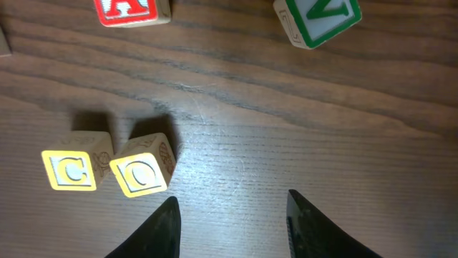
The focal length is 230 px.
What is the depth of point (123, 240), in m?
0.211
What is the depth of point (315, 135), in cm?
16.9
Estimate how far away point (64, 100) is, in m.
0.160
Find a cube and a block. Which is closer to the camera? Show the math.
Cube: at (127, 13), depth ~ 11.2 cm
Block: at (76, 158), depth ~ 14.3 cm
Depths: 11.2 < 14.3
Answer: cube
